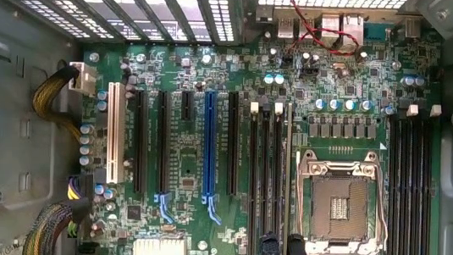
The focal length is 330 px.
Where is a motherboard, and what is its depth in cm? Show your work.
Pixel: (215, 147)
Edges: (81, 165), (439, 150)
Size in pixels = √((439 - 81)² + (165 - 150)²) = 358 px
Physical size ≈ 32.1 cm
Distance from the camera = focal length · physical size / size in pixels = 330 · 32.1 / 358 = 29.6 cm
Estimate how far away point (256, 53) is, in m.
0.299
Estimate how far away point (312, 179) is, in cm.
29.6
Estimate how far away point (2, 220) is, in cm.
21.5
